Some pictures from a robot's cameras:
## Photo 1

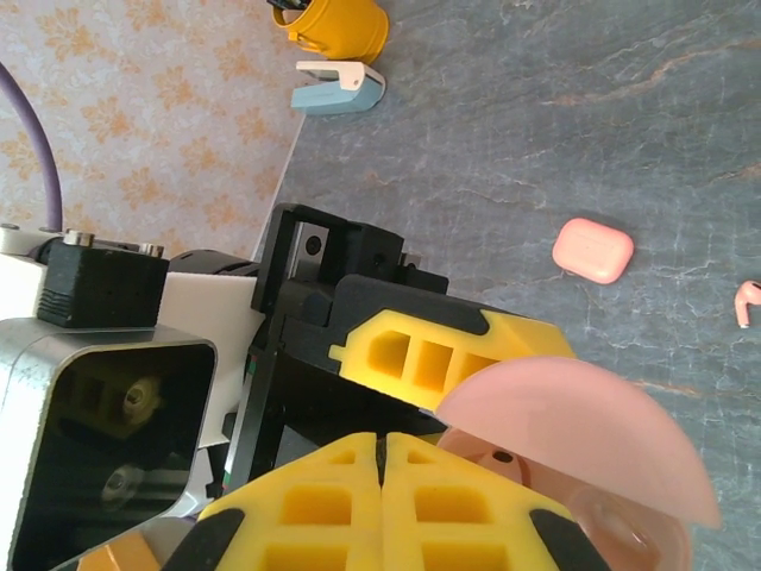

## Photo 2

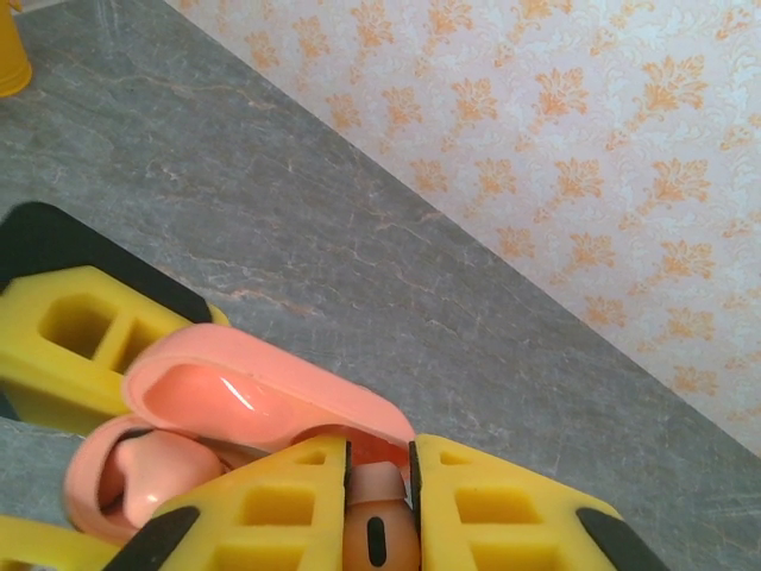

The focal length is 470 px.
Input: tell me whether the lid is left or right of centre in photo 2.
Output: left
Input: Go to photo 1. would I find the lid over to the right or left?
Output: right
